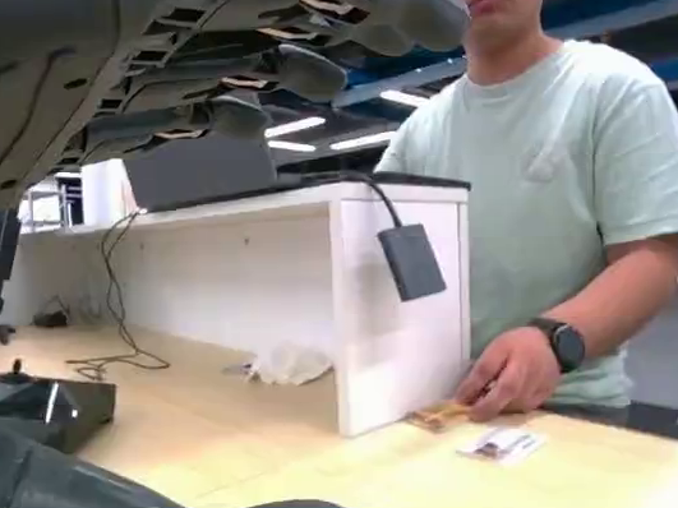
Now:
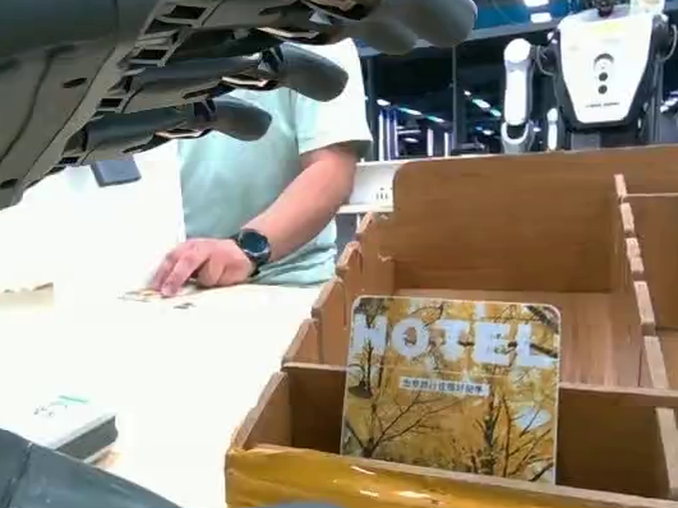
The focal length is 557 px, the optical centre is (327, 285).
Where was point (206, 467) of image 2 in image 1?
out of view
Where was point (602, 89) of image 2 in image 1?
out of view
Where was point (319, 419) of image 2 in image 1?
out of view
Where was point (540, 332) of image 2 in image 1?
out of view
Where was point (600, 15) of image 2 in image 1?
out of view
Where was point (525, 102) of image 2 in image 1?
out of view
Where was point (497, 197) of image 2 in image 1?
out of view
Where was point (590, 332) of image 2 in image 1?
out of view
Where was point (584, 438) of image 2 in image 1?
out of view
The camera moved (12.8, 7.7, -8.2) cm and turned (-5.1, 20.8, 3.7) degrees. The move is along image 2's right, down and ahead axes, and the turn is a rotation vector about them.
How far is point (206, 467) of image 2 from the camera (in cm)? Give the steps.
Same point in image 1: out of view, so can't triangulate
Estimated depth ≈ 26.9 cm
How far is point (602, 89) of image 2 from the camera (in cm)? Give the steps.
Same point in image 1: out of view, so can't triangulate
Estimated depth ≈ 195.6 cm
